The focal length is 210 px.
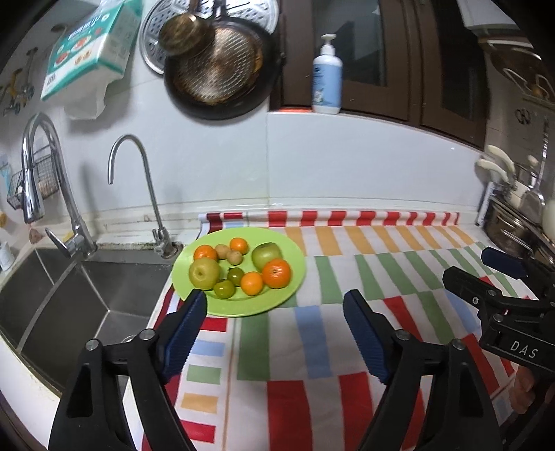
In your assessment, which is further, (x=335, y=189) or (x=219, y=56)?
(x=335, y=189)

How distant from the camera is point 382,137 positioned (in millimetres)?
399

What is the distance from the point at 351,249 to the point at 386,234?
12.1 cm

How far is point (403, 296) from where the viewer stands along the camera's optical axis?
29.4 centimetres

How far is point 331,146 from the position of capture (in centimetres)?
41.3

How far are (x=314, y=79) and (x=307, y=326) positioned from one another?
18.06 inches

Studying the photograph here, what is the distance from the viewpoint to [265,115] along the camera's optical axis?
1.229 ft

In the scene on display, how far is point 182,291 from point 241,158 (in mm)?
287

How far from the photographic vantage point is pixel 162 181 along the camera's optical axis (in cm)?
43.7

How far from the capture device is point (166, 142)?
1.276 ft

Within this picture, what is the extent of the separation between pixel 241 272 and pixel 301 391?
7.58 inches

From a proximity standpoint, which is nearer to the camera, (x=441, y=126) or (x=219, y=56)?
(x=219, y=56)

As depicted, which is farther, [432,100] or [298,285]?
[432,100]

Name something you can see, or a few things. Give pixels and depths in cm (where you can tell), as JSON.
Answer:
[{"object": "steel sink", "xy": [69, 295]}, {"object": "utensil rack", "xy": [513, 215]}, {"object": "green plate", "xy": [281, 295], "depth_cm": 29.0}, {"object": "soap bottle", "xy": [327, 78], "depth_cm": 33.9}]

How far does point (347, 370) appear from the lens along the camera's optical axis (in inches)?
8.00

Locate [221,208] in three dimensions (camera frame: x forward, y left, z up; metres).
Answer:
(0.473, 0.122, 0.062)

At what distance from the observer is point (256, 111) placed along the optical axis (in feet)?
1.216

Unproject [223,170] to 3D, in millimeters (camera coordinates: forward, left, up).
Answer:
(435, 112, 140)
